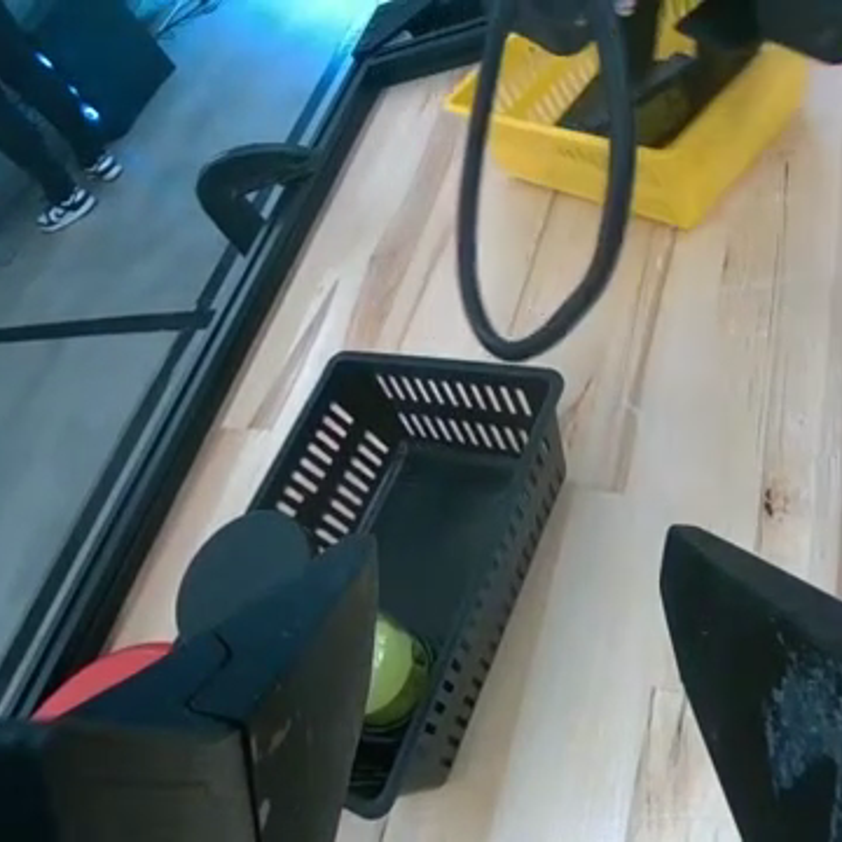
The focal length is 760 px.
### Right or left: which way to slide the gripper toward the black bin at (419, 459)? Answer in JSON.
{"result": "left"}

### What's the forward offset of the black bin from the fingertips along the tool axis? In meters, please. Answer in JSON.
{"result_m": 0.221}

